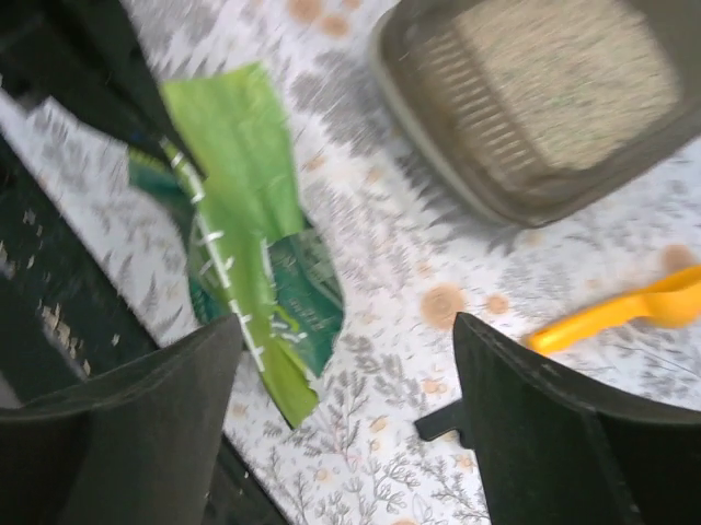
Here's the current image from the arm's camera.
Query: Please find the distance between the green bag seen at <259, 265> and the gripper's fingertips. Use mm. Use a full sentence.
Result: The distance from the fingertips to the green bag seen at <259, 265> is 118 mm.
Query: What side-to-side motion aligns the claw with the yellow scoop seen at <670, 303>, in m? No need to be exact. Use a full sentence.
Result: The left/right displacement of the yellow scoop seen at <670, 303> relative to the tool tip is 0.30 m right.
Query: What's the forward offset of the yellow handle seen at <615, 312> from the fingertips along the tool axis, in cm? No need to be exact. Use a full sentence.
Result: Projected onto the approach axis, the distance from the fingertips to the yellow handle seen at <615, 312> comes to 15 cm.
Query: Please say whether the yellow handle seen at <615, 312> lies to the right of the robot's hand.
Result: yes
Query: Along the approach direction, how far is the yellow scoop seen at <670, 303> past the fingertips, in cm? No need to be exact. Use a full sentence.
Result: Moving straight along its axis, the tool tip reaches the level of the yellow scoop seen at <670, 303> after 15 cm.
